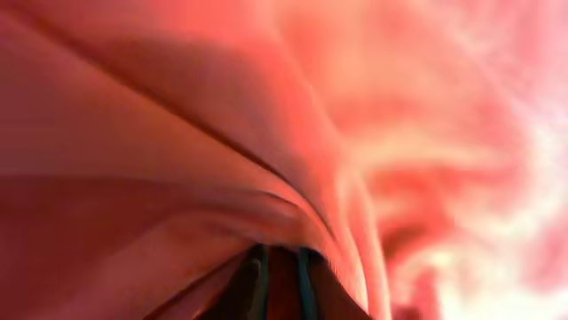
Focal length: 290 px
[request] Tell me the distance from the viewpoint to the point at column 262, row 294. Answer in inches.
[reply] 2.7
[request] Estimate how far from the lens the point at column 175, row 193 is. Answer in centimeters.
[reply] 9.7
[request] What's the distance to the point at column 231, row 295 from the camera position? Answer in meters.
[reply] 0.061
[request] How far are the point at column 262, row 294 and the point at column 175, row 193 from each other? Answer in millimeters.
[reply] 48
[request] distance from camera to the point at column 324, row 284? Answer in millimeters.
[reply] 66
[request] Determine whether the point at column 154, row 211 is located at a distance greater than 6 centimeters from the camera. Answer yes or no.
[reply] yes
